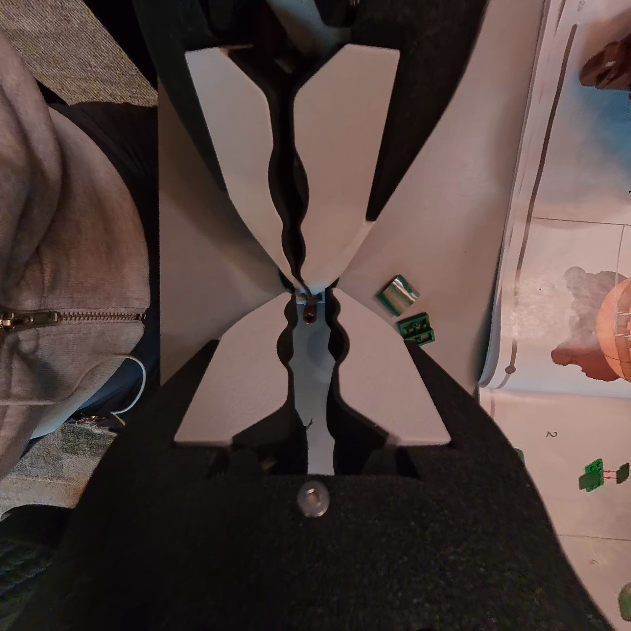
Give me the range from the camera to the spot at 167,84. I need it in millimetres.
Around 84mm.
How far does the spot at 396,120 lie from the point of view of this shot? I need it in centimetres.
Around 6.6cm.
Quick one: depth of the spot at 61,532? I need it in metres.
Around 0.250m.
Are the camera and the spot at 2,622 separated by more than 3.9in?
Yes.
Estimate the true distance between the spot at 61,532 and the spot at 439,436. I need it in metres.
Around 0.371m.
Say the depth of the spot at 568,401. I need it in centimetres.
Around 15.0cm.
